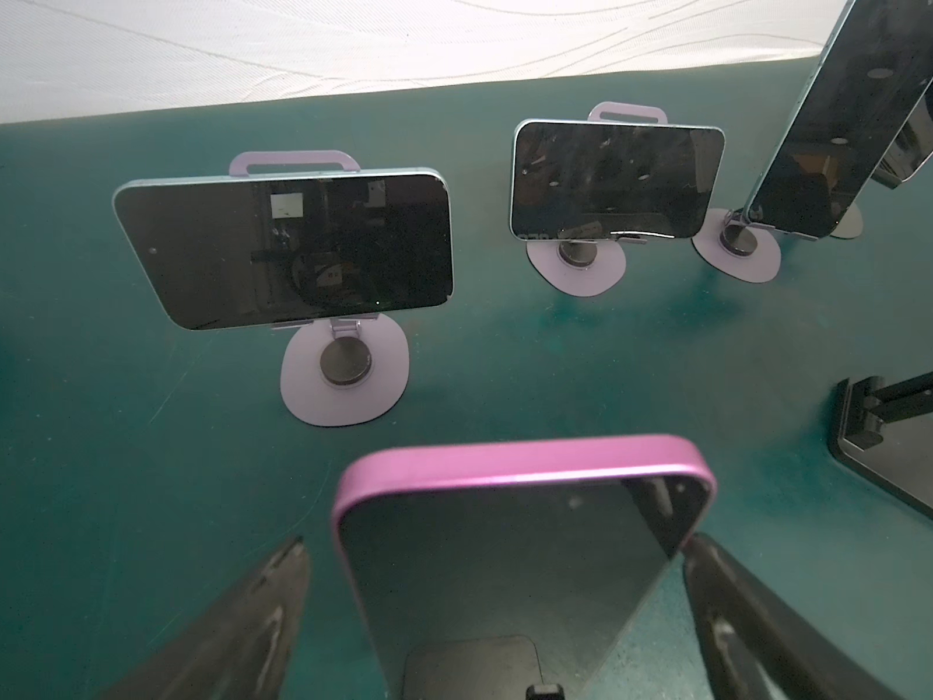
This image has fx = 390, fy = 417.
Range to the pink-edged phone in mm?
78mm
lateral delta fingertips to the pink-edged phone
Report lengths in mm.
Right: 6mm
